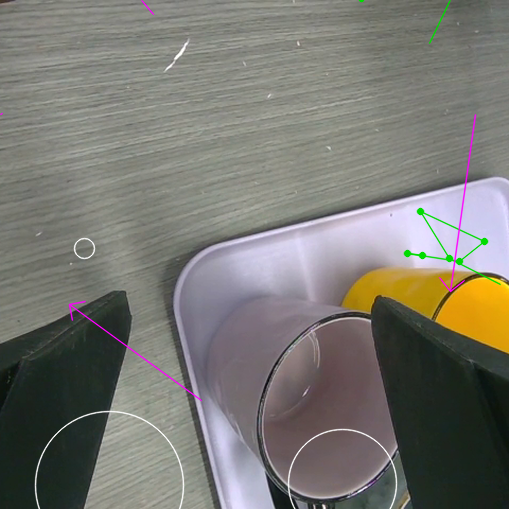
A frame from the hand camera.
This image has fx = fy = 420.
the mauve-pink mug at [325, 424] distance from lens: 24 centimeters
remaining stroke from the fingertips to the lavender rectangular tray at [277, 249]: 9 centimeters
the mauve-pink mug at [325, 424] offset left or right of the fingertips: 4 centimeters right
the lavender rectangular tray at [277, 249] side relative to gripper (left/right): Right
